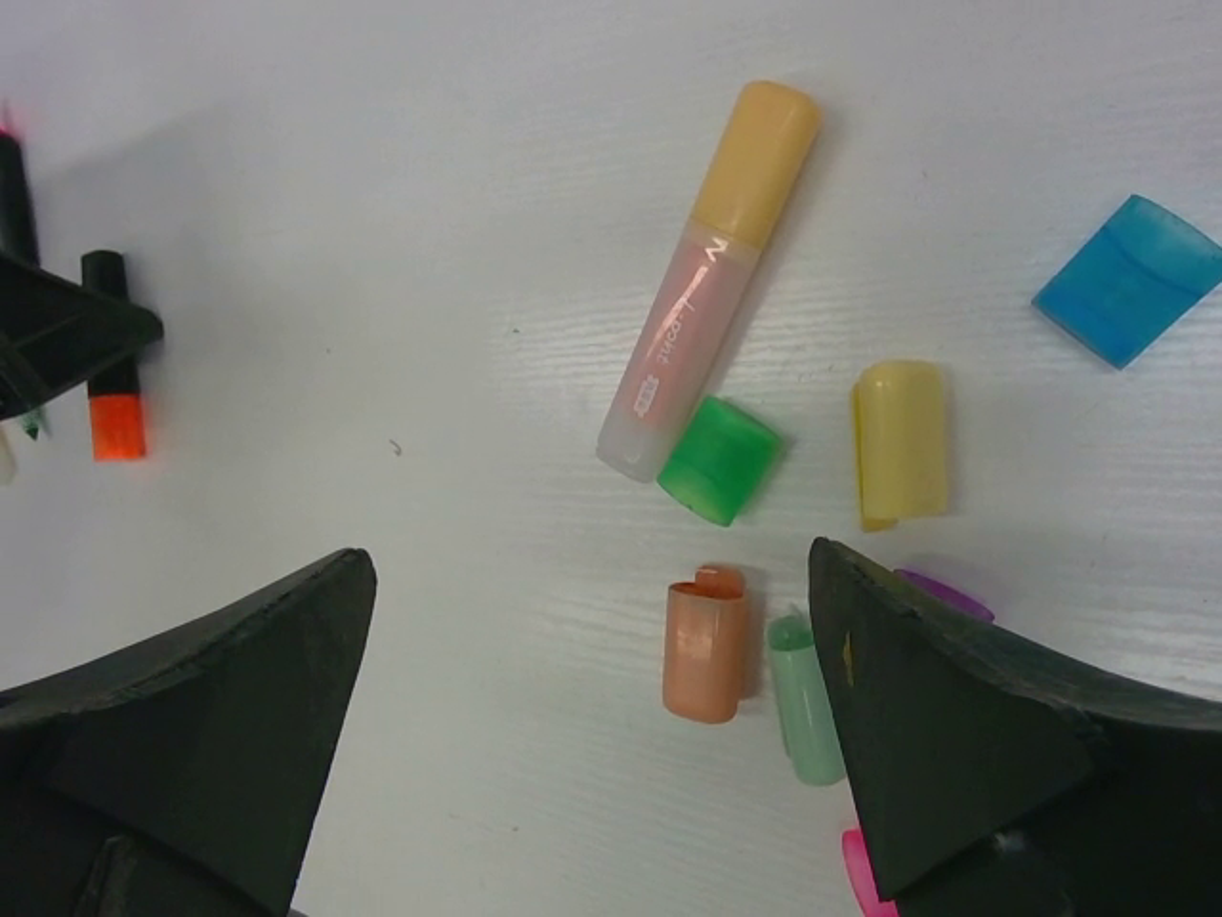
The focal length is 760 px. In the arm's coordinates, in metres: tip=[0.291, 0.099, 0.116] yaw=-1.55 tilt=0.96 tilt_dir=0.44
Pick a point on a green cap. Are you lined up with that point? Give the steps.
Green cap: at (728, 449)
Spot straight below the gripper: (744, 521)
Gap right in the image ~ -0.003 m
Gap up in the image ~ 0.021 m
Image right, in the arm's axes = (cos(yaw), sin(yaw)) = (cos(-1.55), sin(-1.55)) = (0.021, -1.000)
Image up, in the arm's axes = (-sin(yaw), cos(yaw)) = (1.000, 0.021)
Move = gap right * image right + gap up * image up = -0.003 * (0.021, -1.000) + 0.021 * (1.000, 0.021) = (0.021, 0.003) m
New position = tip + move = (0.291, 0.099) + (0.021, 0.003) = (0.312, 0.102) m
Length of the move = sqrt(0.021**2 + 0.003**2) = 0.021 m
Lined up (within 0.02 m)? 0.021 >= 0.02, so no
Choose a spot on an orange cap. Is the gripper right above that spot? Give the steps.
Orange cap: at (707, 610)
Spot straight below the gripper: (744, 521)
Gap right in the image ~ -0.009 m
Gap up in the image ~ -0.025 m
Image right, in the arm's axes = (cos(yaw), sin(yaw)) = (cos(-1.55), sin(-1.55)) = (0.021, -1.000)
Image up, in the arm's axes = (-sin(yaw), cos(yaw)) = (1.000, 0.021)
Move = gap right * image right + gap up * image up = -0.009 * (0.021, -1.000) + (-0.025) * (1.000, 0.021) = (-0.025, 0.008) m
New position = tip + move = (0.291, 0.099) + (-0.025, 0.008) = (0.266, 0.107) m
Length of the move = sqrt((-0.025)**2 + 0.008**2) = 0.026 m
Lined up (within 0.02 m)? 0.026 >= 0.02, so no
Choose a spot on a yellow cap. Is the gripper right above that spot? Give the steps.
Yellow cap: at (774, 123)
Spot straight below the gripper: (744, 521)
Gap right in the image ~ 0.016 m
Gap up in the image ~ 0.106 m
Image right, in the arm's axes = (cos(yaw), sin(yaw)) = (cos(-1.55), sin(-1.55)) = (0.021, -1.000)
Image up, in the arm's axes = (-sin(yaw), cos(yaw)) = (1.000, 0.021)
Move = gap right * image right + gap up * image up = 0.016 * (0.021, -1.000) + 0.106 * (1.000, 0.021) = (0.106, -0.014) m
New position = tip + move = (0.291, 0.099) + (0.106, -0.014) = (0.397, 0.085) m
Length of the move = sqrt(0.106**2 + (-0.014)**2) = 0.107 m
Lined up (within 0.02 m)? 0.107 >= 0.02, so no
